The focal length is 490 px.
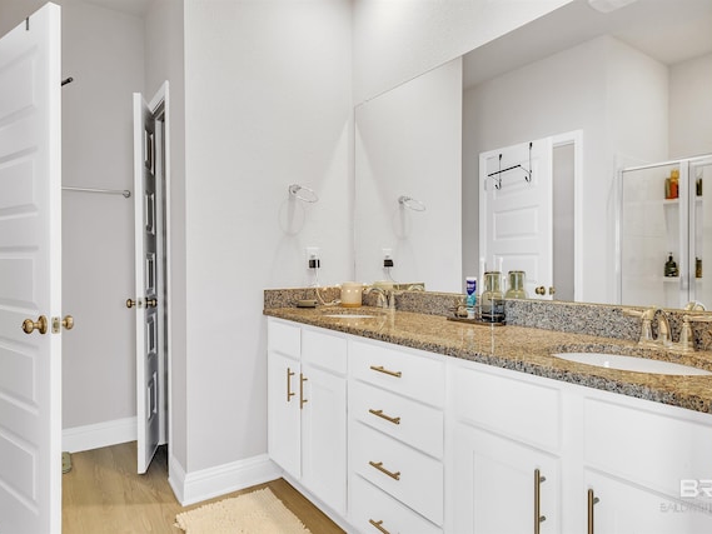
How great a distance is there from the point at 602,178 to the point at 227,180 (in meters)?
1.67

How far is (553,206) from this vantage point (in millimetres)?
1838

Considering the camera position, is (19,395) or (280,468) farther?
(280,468)

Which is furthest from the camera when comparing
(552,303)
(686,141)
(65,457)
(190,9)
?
(65,457)

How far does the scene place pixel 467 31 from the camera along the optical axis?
7.13 feet

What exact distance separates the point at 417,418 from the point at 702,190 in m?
1.11

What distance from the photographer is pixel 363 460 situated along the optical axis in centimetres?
184

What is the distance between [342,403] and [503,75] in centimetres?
150

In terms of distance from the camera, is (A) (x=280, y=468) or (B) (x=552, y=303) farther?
(A) (x=280, y=468)

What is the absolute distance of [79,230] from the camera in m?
2.92

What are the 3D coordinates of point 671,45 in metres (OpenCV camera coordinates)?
(0.98, -0.69, 1.50)

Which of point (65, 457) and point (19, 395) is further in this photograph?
point (65, 457)

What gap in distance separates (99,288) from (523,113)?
257 cm

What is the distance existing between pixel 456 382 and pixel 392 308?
109 centimetres

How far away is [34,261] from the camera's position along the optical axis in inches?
68.8

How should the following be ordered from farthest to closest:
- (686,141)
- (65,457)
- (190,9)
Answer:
(65,457)
(190,9)
(686,141)

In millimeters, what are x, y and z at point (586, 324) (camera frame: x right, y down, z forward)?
(803, 201, 1695)

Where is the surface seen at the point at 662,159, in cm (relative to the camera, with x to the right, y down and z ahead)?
(97, -34, 153)

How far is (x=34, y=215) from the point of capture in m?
1.75

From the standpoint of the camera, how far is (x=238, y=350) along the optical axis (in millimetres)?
2466

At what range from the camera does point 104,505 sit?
7.56 feet

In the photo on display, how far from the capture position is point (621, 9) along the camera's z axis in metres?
1.63

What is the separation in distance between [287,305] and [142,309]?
748mm
